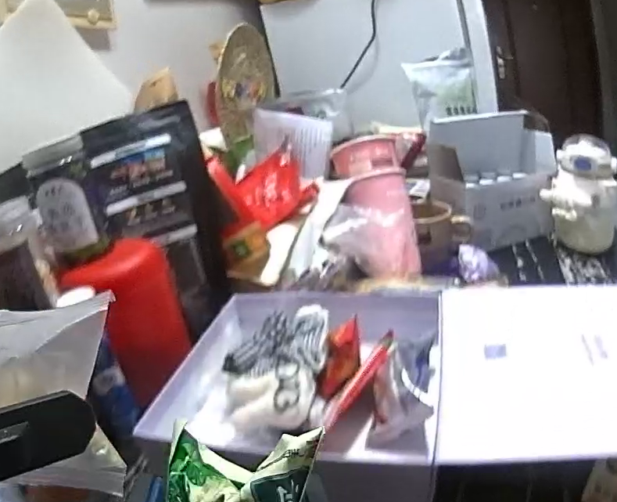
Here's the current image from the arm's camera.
farther from camera: point (170, 405) or point (119, 141)?

point (119, 141)

Tell me which of point (245, 17) and point (526, 50) sits nearer to the lens.

point (245, 17)

Can you tell how far point (287, 15) is from the camera? [inches] A rough figure will do. Write numbers in words.

forty-two inches

Estimate how far from the lens point (270, 434) is. [inches] A rough figure will do. Write numbers in words.

fifteen inches

